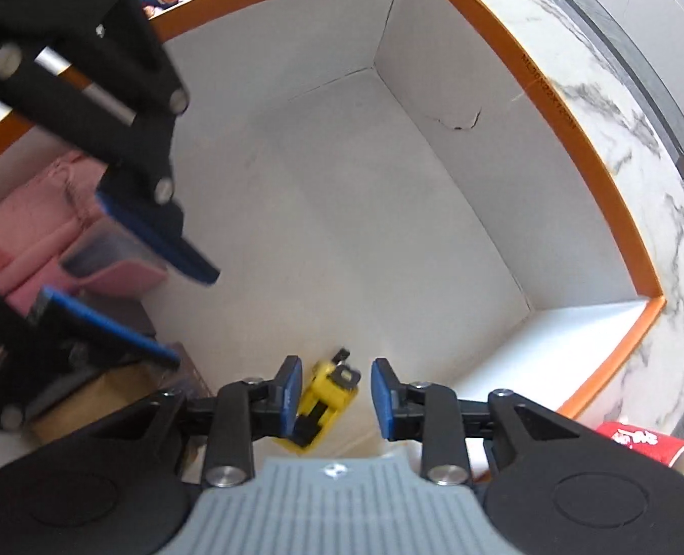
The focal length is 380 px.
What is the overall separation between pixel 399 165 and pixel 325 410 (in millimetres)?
158

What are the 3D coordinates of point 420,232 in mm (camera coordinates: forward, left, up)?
(229, -49, 28)

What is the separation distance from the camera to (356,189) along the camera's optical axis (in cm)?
23.5

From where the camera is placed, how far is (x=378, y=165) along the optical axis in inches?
9.25

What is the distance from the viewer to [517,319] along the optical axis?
0.222 meters

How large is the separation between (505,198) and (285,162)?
0.140 metres

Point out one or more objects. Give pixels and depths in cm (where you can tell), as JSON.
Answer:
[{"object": "yellow tape measure", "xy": [322, 400], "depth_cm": 15.6}, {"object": "dark case", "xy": [106, 252]}, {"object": "red mug", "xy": [647, 446]}]

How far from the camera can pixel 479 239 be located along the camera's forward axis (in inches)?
8.92

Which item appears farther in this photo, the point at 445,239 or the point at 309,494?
the point at 445,239

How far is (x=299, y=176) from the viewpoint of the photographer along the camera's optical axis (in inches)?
9.36

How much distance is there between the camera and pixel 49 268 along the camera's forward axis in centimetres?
12.4

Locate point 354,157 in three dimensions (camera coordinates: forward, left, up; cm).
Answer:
(23.7, -0.8, 7.8)

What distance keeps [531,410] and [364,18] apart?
21.3 centimetres

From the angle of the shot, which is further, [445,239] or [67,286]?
[445,239]

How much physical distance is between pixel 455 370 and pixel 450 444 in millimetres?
165

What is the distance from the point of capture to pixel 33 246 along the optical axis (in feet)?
0.382

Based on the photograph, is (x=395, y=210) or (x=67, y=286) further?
(x=395, y=210)

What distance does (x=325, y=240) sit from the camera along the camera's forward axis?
0.767 feet
